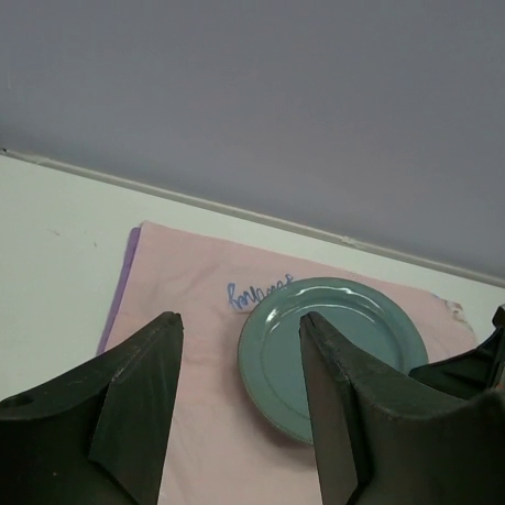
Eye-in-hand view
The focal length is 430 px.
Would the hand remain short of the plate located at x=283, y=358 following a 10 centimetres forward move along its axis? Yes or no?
yes
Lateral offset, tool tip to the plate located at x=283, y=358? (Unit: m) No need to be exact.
right: 0.04 metres
